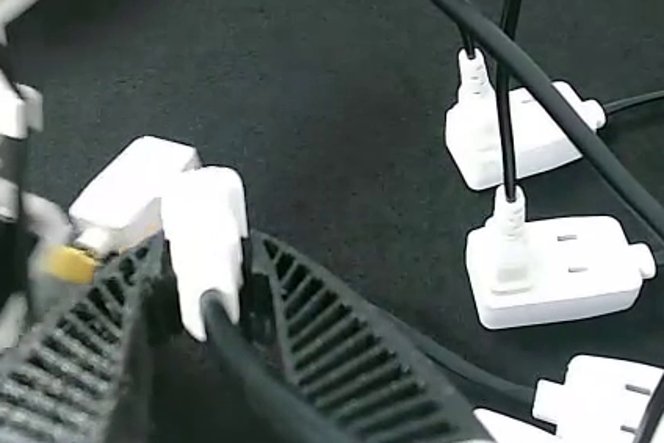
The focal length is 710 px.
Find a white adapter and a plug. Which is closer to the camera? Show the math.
White adapter: at (548, 270), depth ≈ 22.4 cm
Plug: at (204, 218), depth ≈ 12.9 cm
Comparison: 12.9 < 22.4
Closer to the camera: plug
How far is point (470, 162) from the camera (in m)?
0.262
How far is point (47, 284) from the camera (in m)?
0.205
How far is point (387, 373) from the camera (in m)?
0.096
